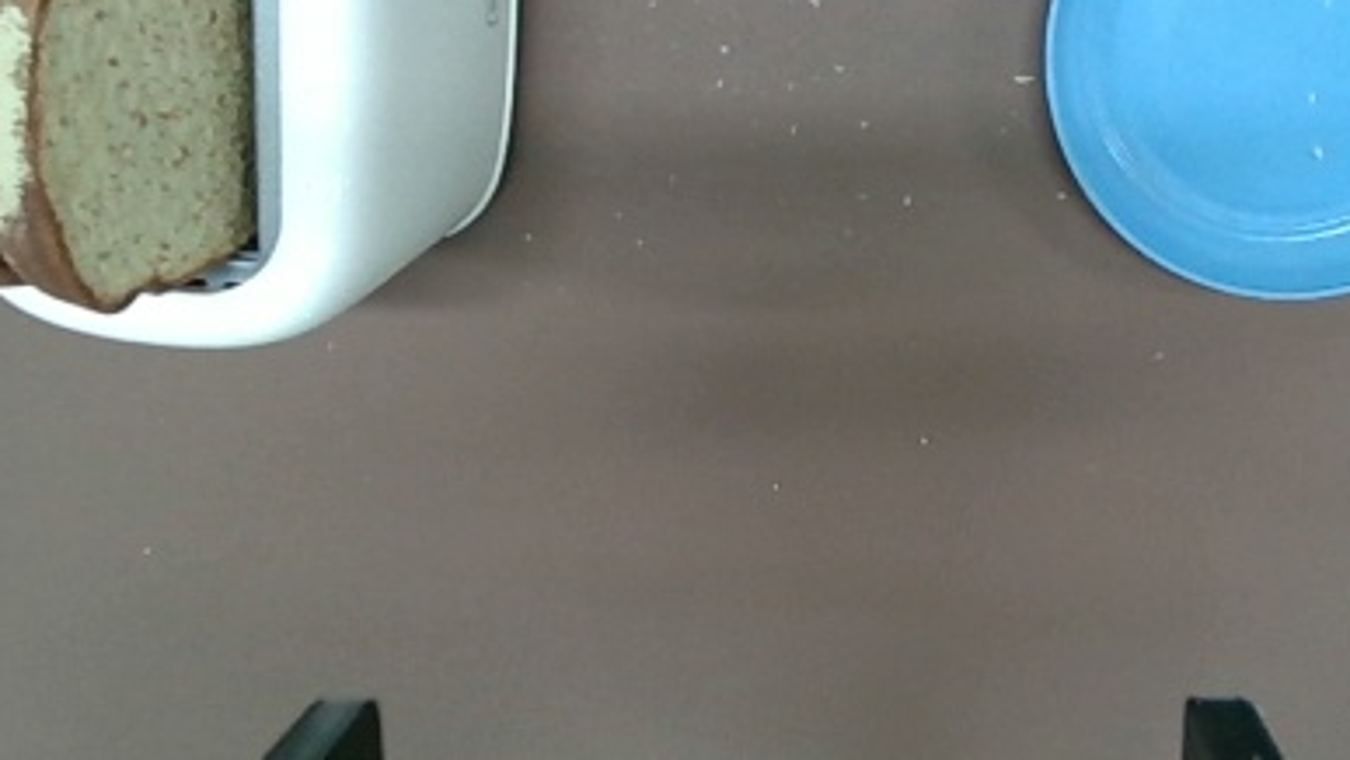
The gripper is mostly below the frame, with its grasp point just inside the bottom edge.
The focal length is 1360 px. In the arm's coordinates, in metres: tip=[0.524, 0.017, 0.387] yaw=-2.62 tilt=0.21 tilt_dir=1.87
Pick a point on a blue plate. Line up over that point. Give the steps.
Blue plate: pixel (1306, 36)
Going straight down, the gripper lands at: (890, 87)
Offset right in the picture ~ 0.163 m
Offset up in the picture ~ 0.018 m
Picture right, in the arm's axes = (cos(yaw), sin(yaw)) = (cos(-2.62), sin(-2.62)) = (-0.867, -0.498)
Picture up, in the arm's axes = (-sin(yaw), cos(yaw)) = (0.498, -0.867)
Move = offset right * picture right + offset up * picture up = 0.163 * (-0.867, -0.498) + 0.018 * (0.498, -0.867) = (-0.132, -0.097) m
Goal = tip + move = (0.524, 0.017) + (-0.132, -0.097) = (0.392, -0.080) m
Length of the move = sqrt((-0.132)**2 + (-0.097)**2) = 0.164 m
Already lined up (within 0.02 m)? 0.164 >= 0.02, so no
